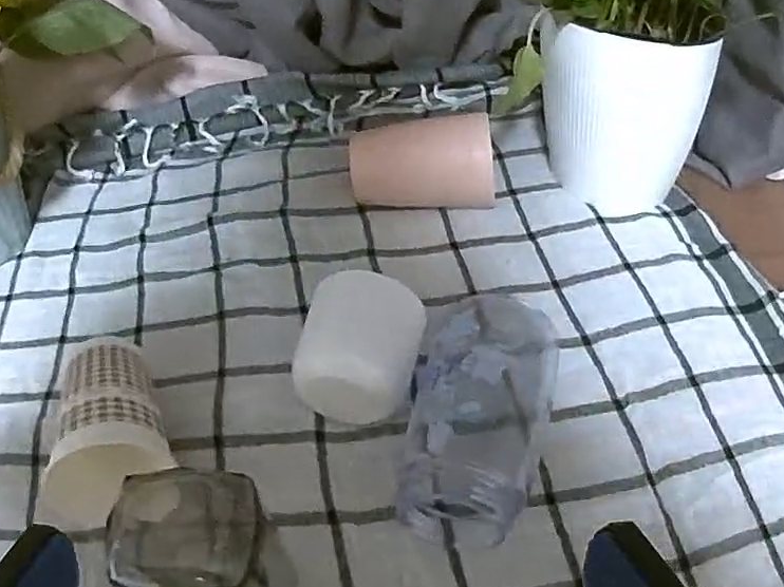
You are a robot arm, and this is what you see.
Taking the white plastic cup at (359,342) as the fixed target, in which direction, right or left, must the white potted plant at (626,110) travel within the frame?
left
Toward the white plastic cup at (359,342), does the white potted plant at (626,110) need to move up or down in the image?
down
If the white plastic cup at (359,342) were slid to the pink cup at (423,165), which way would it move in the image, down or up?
up
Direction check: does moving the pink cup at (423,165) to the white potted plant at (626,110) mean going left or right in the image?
right
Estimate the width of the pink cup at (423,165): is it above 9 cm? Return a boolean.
False
